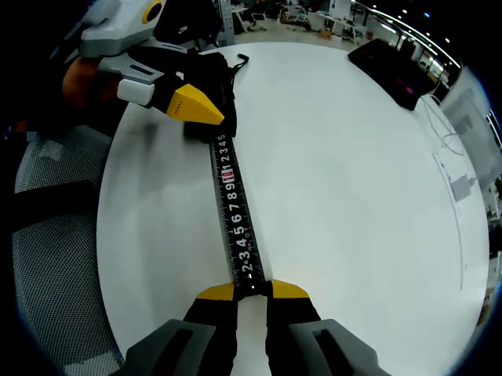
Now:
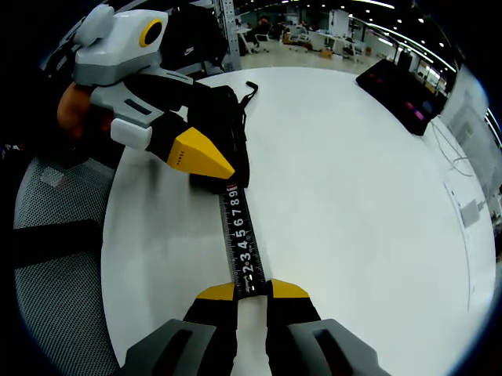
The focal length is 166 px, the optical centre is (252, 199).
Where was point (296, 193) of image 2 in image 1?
[280, 142]
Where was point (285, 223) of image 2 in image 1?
[270, 167]
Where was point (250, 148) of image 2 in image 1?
[240, 107]
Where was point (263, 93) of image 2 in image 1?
[254, 64]
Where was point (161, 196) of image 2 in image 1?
[157, 152]
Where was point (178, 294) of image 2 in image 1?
[169, 239]
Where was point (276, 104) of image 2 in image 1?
[266, 72]
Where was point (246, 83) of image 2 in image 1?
[238, 55]
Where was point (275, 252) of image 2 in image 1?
[261, 192]
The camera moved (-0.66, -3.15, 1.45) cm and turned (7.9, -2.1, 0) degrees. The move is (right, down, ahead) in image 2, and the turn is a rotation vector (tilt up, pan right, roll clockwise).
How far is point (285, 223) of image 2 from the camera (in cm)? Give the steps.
Match in image 1: (270, 167)
Lens distortion: small
Corrected for the turn = (270, 167) rotated by (-7.9, 2.1, 0) degrees = (276, 190)
Disparity in y = 190 - 223 = -33 px
Pixels from centre = 190 - 199 = -9 px
Depth = (focal length · move down - pixels from centre · move ahead) / disparity = (166 · (-3.15) - (-9) · 1.45) / (-33) = (-522.9 - (-13.05)) / (-33) = -509.85 / (-33) = 15.5 cm
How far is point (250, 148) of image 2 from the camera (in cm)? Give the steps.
Match in image 1: (240, 107)
Lens distortion: too large to triangulate
Depth by eye ≈ 20.0 cm
